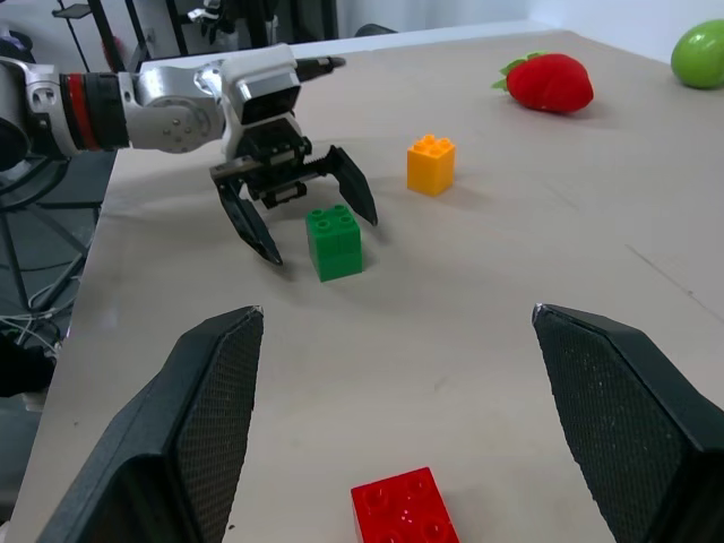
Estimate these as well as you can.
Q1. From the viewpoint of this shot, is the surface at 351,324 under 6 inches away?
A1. no

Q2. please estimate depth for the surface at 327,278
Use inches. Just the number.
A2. 12.0

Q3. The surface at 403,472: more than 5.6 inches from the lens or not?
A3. yes

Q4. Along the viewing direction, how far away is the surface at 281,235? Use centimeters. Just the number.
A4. 34.8

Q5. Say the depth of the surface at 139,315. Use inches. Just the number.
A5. 11.3

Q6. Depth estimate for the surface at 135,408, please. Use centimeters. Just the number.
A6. 6.4

